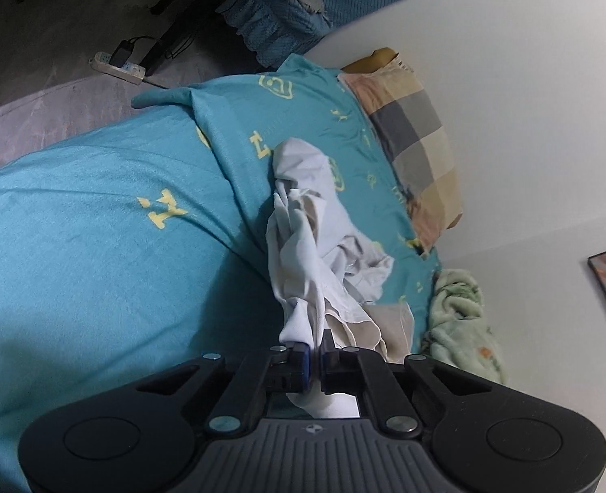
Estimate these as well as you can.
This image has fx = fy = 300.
Range to pixel (391, 56)? Answer in a sentence. -> The camera is separated from pixel (391, 56) by 0.998 m.
Compare the depth of the checked pillow at (416, 143) and the bed at (88, 244); which is closer to the camera? Answer in a sentence. -> In the depth comparison of the checked pillow at (416, 143) and the bed at (88, 244), the closer one is the bed.
Check the photo: how much farther is pixel (393, 175) than pixel (104, 373)? Answer in a sentence. -> Relative to the camera, pixel (393, 175) is deeper than pixel (104, 373) by 0.797 m.
Less than 0.3 m from the camera: is that where the green blanket at (461, 321) is? (Y/N) -> N
in the picture how much farther away pixel (368, 47) is than pixel (232, 246)
Answer in a sentence. -> Depth-wise, pixel (368, 47) exceeds pixel (232, 246) by 0.801 m.
Could you check if pixel (353, 33) is closer to the camera than 2 m? (Y/N) -> Y
